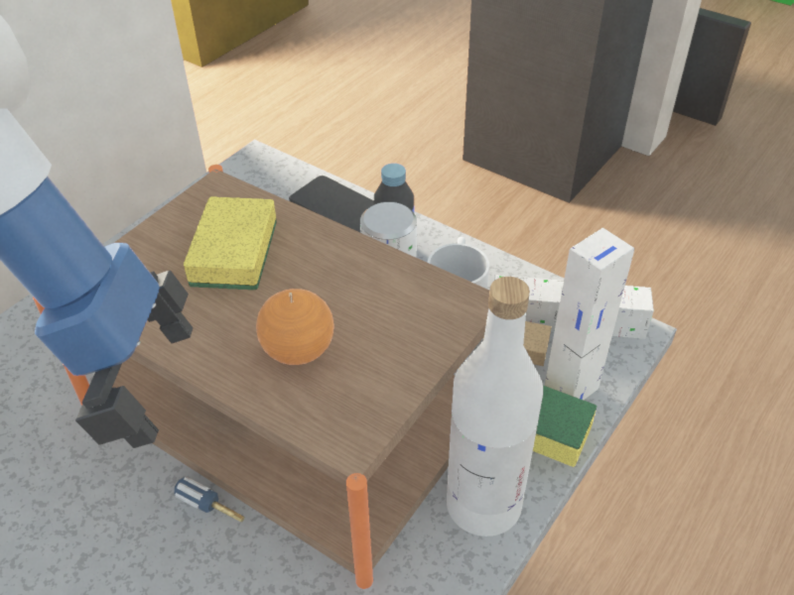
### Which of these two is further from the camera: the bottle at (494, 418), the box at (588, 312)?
the box

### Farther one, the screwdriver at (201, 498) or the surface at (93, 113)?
the surface at (93, 113)

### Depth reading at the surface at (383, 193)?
40.3 inches

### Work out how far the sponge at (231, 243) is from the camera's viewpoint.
32.3 inches

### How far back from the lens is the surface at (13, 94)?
16.4 inches

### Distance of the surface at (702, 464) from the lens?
62.2 inches

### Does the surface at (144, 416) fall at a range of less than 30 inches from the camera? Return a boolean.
true

